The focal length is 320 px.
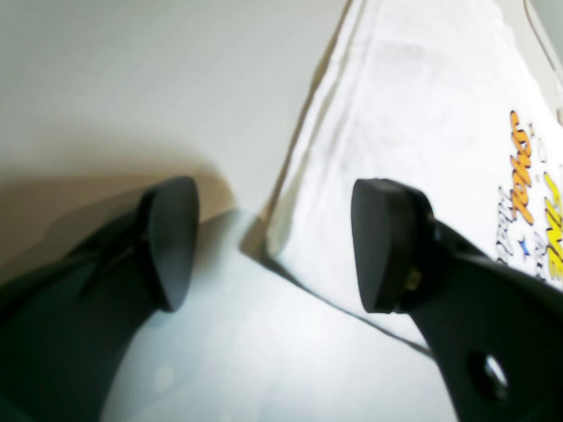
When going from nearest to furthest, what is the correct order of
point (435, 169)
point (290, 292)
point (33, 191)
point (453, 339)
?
point (453, 339) → point (33, 191) → point (290, 292) → point (435, 169)

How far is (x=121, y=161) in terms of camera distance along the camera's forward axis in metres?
0.12

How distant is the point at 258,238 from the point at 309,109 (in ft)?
0.27

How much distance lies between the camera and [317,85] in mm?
186

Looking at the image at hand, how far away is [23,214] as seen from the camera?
10.1 centimetres

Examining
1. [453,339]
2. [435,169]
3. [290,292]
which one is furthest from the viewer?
[435,169]

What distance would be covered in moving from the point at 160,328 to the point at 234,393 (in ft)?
0.13

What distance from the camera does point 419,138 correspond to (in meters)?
0.24

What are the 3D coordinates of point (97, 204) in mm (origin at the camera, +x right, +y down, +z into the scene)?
(-65, -2, 113)

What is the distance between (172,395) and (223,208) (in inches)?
2.89

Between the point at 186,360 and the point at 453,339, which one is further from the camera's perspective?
the point at 186,360

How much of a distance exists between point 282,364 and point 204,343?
0.04 m

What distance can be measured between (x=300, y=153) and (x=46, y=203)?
0.371ft

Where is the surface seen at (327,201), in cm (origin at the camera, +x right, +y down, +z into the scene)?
(2.5, -0.5, 17.0)

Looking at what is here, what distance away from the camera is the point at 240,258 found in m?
0.14

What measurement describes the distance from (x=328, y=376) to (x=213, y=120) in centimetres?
13.3

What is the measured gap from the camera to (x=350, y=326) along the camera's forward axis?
166 mm

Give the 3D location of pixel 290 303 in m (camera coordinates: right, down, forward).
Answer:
(0.004, 0.043, 0.147)

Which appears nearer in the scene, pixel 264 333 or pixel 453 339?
pixel 453 339

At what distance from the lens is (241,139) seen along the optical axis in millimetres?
151

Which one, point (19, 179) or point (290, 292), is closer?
point (19, 179)

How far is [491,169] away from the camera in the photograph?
304mm

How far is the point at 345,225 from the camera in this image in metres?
0.18
